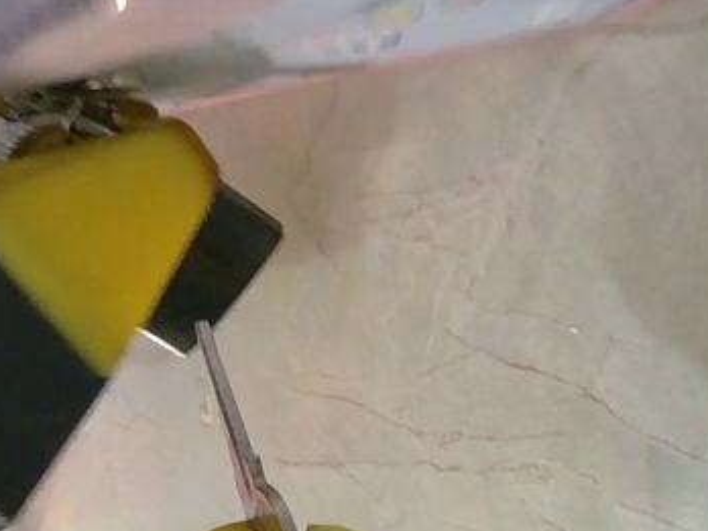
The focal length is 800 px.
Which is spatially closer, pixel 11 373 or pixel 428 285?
pixel 11 373

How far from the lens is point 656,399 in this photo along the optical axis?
0.112m

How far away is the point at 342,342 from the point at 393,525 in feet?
0.123

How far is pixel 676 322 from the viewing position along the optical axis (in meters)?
0.109

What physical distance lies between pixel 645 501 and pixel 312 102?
3.64 inches

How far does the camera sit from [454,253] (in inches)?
5.36

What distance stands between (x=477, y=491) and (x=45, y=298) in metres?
0.079

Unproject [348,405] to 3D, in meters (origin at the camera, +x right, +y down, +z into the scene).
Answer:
(-0.001, 0.029, 0.164)

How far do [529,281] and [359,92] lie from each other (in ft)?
0.160

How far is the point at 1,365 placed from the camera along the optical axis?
0.115 metres

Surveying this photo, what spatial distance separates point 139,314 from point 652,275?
74 millimetres

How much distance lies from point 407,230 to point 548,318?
31mm

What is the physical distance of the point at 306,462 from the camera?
179 millimetres

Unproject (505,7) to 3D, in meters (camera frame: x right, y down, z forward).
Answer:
(0.017, -0.029, 0.092)

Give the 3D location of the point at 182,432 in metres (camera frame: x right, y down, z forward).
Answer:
(-0.050, 0.048, 0.226)

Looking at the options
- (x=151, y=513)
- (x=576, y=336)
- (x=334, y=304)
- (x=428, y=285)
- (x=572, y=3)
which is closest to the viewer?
(x=572, y=3)

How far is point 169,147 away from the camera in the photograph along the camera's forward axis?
0.425 feet

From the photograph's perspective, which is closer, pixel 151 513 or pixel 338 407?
pixel 338 407

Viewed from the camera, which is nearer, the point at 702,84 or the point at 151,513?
the point at 702,84

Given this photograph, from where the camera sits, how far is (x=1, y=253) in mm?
109

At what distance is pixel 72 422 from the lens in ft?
0.397

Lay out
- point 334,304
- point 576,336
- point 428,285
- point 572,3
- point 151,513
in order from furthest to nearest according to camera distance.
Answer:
point 151,513, point 334,304, point 428,285, point 576,336, point 572,3

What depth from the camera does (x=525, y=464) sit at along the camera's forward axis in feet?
0.430
